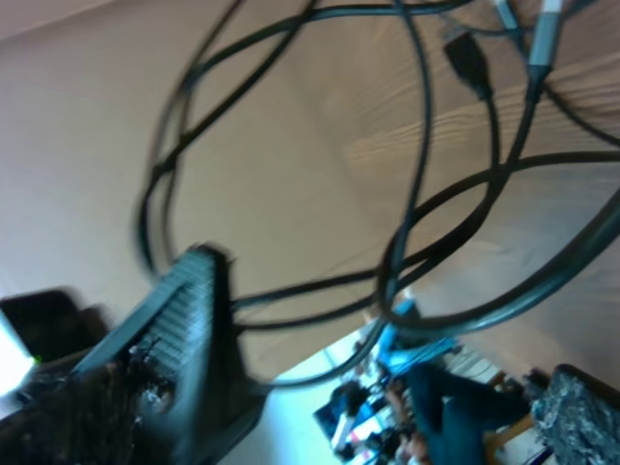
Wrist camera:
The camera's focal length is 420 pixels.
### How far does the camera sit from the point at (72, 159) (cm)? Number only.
76.7

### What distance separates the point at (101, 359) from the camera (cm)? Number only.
18.9

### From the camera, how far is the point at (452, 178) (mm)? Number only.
482

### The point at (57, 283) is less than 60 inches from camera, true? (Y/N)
Y

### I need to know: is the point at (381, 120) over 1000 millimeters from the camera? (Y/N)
N

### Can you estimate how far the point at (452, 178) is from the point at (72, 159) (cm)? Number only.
64.9

